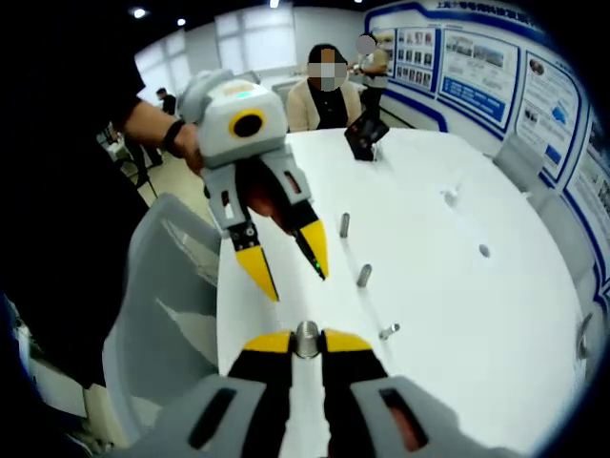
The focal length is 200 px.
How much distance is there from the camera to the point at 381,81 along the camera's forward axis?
1687 millimetres

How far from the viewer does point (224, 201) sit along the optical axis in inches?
6.20

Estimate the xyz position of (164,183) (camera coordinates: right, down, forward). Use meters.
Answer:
(-1.928, -0.706, 2.118)

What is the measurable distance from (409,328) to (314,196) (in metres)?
0.356

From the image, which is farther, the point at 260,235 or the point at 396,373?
the point at 260,235

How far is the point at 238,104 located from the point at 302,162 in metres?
0.495

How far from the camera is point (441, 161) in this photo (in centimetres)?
59.0

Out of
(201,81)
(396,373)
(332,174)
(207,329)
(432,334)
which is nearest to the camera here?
(201,81)

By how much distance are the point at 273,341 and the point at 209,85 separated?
178 millimetres

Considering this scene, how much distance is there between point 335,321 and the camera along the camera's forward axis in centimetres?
29.2

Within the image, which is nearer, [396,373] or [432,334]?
[396,373]

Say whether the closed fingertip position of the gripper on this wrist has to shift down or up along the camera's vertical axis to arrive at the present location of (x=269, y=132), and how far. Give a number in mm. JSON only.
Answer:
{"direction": "up", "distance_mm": 145}

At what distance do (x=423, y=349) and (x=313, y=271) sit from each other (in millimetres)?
237

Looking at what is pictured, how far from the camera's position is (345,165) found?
0.563 m

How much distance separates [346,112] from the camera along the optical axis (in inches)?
35.35

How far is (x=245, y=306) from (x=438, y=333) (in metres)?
0.333

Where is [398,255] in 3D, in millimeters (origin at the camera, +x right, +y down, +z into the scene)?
(176, 37, 360)

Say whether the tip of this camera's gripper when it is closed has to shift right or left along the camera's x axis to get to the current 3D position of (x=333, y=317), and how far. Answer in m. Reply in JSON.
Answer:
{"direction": "right", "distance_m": 0.035}

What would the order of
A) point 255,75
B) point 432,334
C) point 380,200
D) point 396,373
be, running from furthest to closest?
point 255,75
point 380,200
point 432,334
point 396,373

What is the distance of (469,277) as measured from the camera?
31.0 centimetres

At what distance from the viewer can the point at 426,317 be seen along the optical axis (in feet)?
0.910

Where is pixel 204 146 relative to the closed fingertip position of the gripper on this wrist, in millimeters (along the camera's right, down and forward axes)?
(-85, -132, 4)

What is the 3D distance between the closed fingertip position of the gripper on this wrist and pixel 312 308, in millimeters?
190

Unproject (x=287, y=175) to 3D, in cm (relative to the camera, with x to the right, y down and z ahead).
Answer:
(-1.9, -5.6, 17.6)

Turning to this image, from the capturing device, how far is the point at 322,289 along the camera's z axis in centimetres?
32.7

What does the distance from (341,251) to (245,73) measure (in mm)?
4529

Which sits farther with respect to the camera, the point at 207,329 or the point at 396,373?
the point at 207,329
